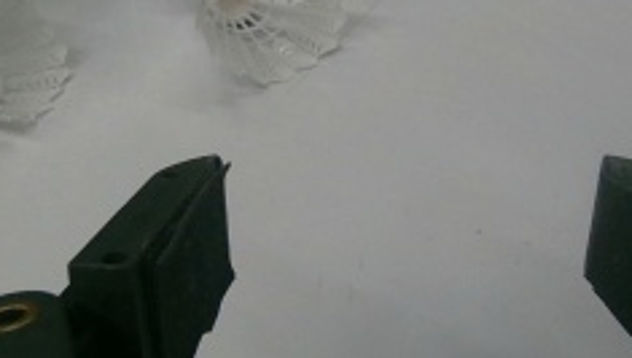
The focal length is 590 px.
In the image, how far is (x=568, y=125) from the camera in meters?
0.190

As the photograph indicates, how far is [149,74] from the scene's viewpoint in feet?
0.903

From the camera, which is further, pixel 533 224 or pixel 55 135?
pixel 55 135

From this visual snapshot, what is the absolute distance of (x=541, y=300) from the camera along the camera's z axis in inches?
5.80

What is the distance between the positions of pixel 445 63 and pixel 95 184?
0.142 meters

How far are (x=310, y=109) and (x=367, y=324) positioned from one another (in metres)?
0.100

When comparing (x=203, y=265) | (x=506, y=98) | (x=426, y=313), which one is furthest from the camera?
(x=506, y=98)

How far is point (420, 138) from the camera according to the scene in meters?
0.202

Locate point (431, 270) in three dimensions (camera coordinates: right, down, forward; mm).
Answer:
(33, 26, 162)

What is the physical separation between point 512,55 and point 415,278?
110 mm

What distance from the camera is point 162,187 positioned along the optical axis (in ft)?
0.302

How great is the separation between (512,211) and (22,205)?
177 mm

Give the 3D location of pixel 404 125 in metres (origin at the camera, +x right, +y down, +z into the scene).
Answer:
(0.032, -0.019, 0.209)

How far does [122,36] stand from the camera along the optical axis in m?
0.311

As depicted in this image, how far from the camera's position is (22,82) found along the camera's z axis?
29.1 centimetres

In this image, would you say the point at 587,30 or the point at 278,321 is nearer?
the point at 278,321

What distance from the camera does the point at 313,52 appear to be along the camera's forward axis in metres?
0.252

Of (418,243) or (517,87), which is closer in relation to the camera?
(418,243)

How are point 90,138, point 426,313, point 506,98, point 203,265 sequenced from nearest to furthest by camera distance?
point 203,265 < point 426,313 < point 506,98 < point 90,138

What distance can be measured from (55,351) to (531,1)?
24.1 centimetres

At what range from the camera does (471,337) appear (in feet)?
0.475

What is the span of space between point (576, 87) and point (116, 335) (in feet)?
0.599

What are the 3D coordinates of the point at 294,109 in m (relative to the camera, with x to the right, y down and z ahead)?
(-0.008, -0.027, 0.230)
